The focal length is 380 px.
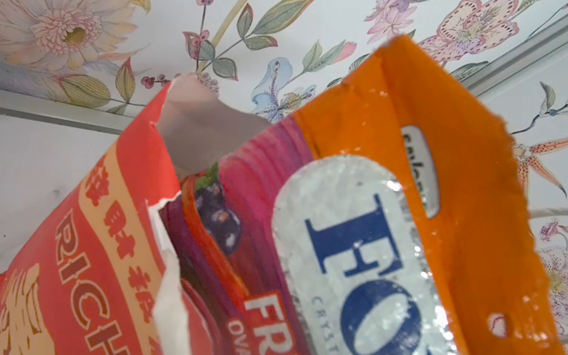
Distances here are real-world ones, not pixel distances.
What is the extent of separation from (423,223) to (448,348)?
0.031 m

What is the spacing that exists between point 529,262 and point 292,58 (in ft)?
1.582

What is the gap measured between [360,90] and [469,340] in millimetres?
68

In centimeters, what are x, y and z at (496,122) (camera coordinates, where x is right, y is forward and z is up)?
(5.0, 10.7, 1.2)

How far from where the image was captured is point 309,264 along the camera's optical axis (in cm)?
10.7

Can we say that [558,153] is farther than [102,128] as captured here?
Yes

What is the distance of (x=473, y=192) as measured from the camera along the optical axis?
10.9 centimetres

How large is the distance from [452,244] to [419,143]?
0.026 metres

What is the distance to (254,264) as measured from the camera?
0.111 m

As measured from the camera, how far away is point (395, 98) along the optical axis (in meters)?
0.112

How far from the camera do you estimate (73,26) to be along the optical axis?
1.157ft

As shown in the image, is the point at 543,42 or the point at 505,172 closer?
the point at 505,172

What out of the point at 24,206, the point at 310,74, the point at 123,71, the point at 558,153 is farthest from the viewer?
the point at 558,153

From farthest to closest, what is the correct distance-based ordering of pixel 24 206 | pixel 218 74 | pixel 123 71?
1. pixel 218 74
2. pixel 123 71
3. pixel 24 206

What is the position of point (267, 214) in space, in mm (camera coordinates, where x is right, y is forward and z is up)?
(-6, 109, -10)

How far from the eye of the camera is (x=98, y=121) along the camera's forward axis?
0.435 metres

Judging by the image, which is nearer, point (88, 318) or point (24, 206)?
point (88, 318)

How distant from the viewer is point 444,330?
0.347ft

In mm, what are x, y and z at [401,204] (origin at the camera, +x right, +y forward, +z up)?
(29, 107, -7)

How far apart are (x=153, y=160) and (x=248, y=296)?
4.8 cm

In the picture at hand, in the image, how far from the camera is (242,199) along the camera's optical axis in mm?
111

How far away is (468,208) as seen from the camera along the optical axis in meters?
0.109

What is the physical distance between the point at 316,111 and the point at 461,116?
36mm
